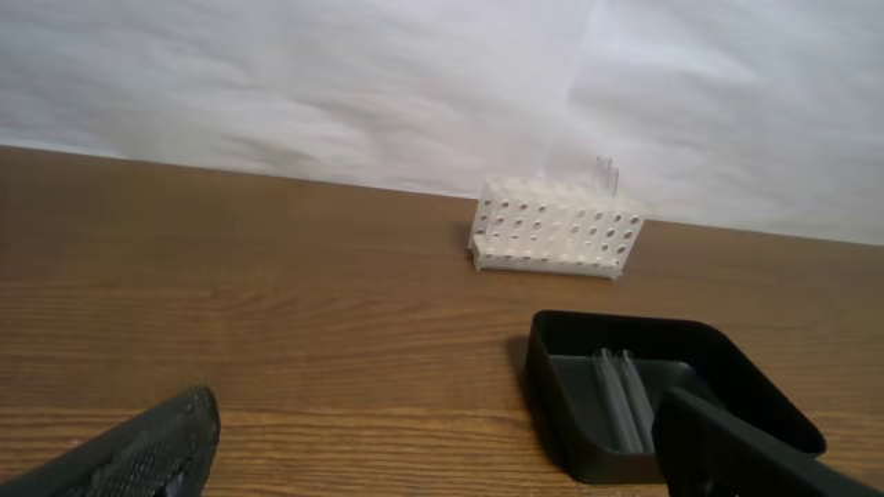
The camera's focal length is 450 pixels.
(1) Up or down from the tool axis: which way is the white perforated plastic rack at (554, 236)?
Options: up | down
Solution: down
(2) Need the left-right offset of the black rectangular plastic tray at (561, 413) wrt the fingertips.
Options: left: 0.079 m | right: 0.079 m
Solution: right: 0.079 m
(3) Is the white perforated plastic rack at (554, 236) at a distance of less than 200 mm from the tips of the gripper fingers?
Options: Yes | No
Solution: No
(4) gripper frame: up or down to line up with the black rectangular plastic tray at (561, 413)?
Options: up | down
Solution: down
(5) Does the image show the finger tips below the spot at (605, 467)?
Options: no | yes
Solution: no
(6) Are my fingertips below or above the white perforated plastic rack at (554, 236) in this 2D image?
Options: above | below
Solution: below
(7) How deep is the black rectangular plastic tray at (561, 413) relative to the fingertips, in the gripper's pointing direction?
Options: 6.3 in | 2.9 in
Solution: 6.3 in
